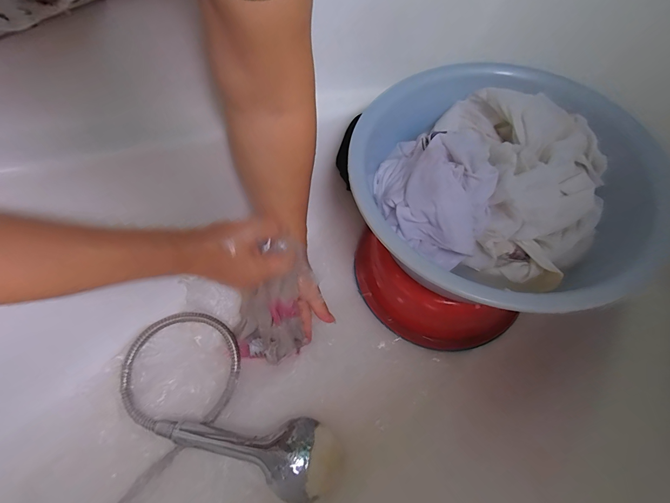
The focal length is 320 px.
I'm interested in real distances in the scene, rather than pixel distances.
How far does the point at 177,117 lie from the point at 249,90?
0.147 meters

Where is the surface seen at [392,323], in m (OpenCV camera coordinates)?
(0.092, 0.115, 0.517)

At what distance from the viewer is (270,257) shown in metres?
0.347

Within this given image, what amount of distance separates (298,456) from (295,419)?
0.049m

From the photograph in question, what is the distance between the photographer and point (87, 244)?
0.275 meters

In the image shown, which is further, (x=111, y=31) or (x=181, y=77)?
(x=181, y=77)

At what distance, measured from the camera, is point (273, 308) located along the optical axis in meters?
0.425

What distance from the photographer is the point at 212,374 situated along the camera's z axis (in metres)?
0.492

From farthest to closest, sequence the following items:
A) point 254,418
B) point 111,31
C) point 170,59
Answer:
point 254,418, point 170,59, point 111,31

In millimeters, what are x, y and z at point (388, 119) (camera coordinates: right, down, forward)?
(86, -212, 516)

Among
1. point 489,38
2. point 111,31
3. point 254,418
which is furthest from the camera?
point 489,38

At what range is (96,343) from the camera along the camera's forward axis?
0.512 meters

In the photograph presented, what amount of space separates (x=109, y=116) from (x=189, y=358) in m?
0.353

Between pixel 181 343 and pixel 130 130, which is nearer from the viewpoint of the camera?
pixel 130 130

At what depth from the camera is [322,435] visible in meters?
0.447

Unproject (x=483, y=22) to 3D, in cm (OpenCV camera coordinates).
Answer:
(25.4, -39.1, 55.1)

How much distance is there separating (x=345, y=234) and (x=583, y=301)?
13.98 inches

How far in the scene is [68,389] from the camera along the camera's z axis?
491 mm

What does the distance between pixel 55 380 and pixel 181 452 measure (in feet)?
0.760

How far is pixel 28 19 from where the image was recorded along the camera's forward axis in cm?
21.6

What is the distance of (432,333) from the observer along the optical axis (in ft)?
1.600

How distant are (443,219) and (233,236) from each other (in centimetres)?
22.7

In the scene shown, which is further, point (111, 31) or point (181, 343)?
point (181, 343)
